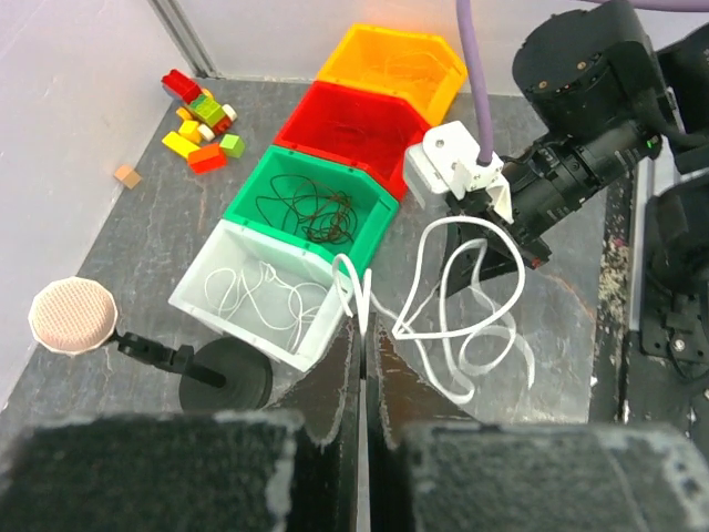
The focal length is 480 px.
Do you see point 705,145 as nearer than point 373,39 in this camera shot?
Yes

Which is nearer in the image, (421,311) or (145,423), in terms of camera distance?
(145,423)

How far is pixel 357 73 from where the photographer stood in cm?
74.4

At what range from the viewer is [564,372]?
506 mm

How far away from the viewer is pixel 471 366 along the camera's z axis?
525 mm

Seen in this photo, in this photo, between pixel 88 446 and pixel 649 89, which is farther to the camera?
pixel 649 89

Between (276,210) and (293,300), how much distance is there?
0.14m

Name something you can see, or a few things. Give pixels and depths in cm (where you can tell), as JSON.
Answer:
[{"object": "white bin", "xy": [246, 333]}, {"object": "white cable", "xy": [365, 305]}, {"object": "bench", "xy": [569, 300], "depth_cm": 53.8}]

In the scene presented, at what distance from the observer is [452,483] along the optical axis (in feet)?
0.10

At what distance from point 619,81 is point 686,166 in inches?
2.85

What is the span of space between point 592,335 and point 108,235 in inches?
26.82

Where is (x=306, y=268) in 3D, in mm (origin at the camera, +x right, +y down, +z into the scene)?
(-57, 3, 576)

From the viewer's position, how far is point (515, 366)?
0.52m

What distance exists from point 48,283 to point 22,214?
0.339 ft

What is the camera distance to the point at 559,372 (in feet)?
1.66

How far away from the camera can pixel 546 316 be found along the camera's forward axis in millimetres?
536

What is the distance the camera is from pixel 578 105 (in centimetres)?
28.2

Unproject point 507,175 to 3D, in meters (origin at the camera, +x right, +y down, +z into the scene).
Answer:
(0.111, -0.065, 0.339)
